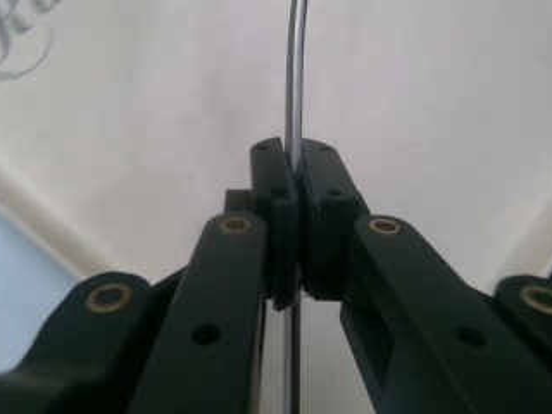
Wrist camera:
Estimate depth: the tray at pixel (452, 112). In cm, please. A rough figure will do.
16 cm
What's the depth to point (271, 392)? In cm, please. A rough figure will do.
14 cm
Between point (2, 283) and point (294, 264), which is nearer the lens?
point (294, 264)
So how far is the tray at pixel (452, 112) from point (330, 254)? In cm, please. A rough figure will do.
11 cm
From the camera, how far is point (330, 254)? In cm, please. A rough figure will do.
9 cm
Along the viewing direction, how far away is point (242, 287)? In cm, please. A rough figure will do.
6 cm
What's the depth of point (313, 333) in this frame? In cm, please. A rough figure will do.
14 cm
